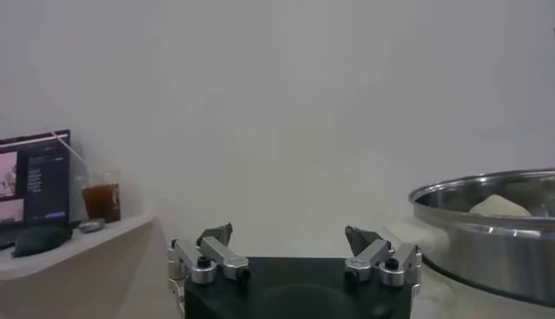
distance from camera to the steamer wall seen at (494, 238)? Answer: 0.256m
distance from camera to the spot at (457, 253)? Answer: 0.284m
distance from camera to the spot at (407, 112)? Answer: 0.649m
